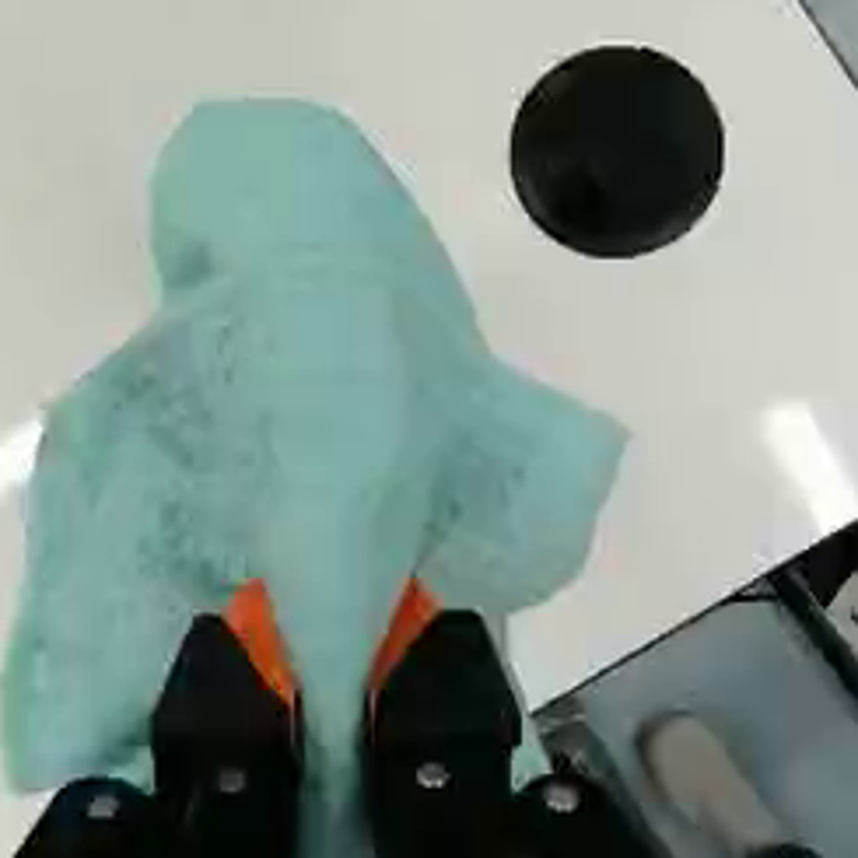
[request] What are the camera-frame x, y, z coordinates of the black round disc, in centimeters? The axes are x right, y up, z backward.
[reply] (11.9, 12.4, -35.0)
